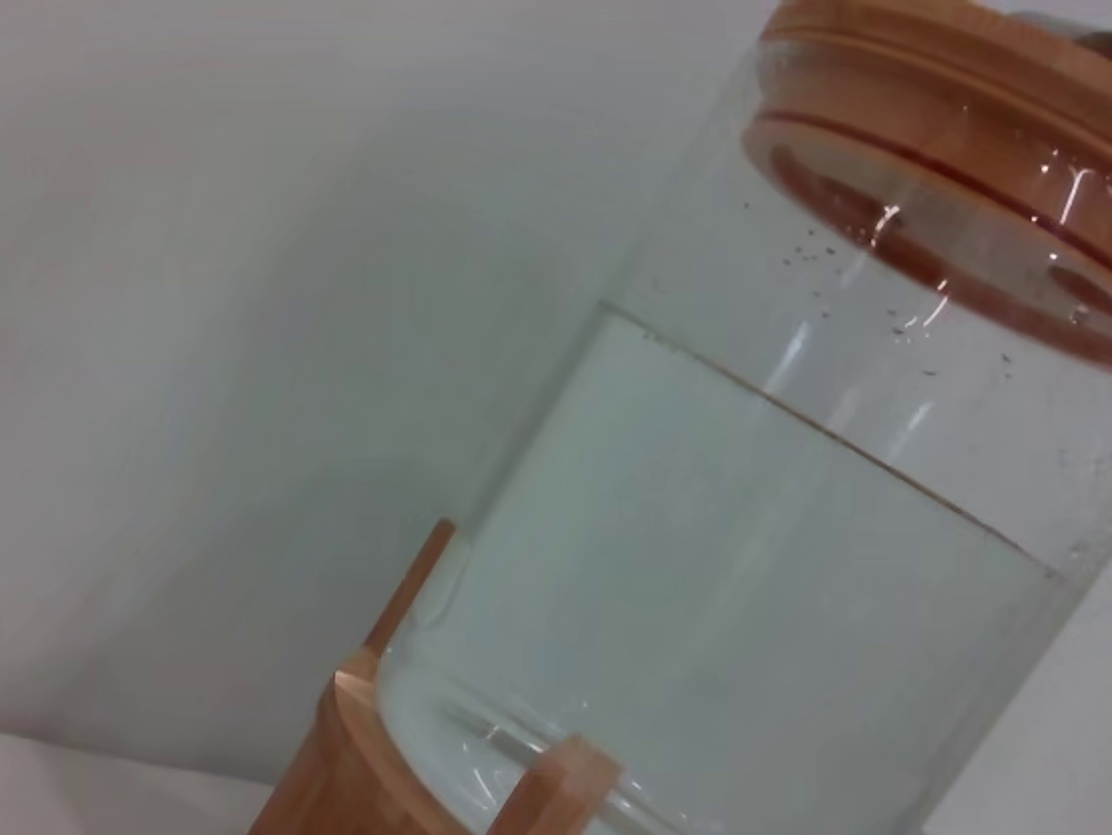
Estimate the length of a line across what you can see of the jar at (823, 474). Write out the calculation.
Actual size ≈ 13.3 cm
Opposite edges: (587, 331), (1063, 621)
Apparent size = √((1063 − 587)² + (621 − 331)²) = 557 px
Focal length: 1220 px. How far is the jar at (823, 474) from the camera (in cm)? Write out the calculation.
Distance = focal length × actual size ÷ apparent size = 1220 × 13.3 ÷ 557 = 29.1 cm
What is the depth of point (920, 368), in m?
0.267
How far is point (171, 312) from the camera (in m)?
0.387
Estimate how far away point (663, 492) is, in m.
0.289
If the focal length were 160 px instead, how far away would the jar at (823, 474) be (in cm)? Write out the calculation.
Distance = focal length × actual size ÷ apparent size = 160 × 13.3 ÷ 557 = 3.8 cm
